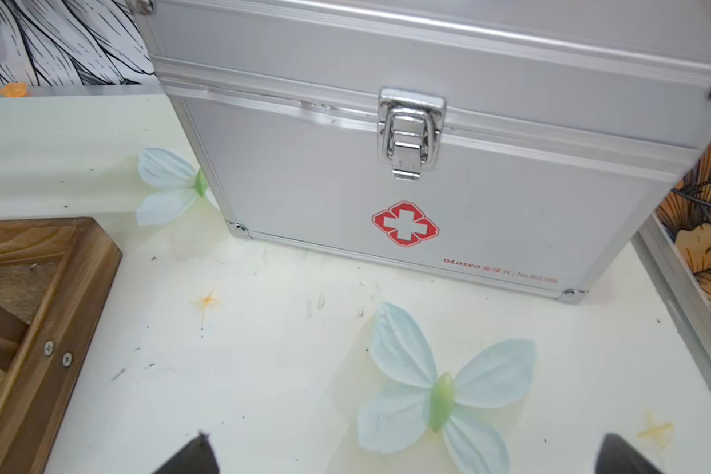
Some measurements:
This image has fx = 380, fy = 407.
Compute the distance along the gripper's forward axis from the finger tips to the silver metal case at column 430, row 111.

The silver metal case is 0.113 meters ahead.

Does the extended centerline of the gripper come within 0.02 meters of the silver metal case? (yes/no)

No.

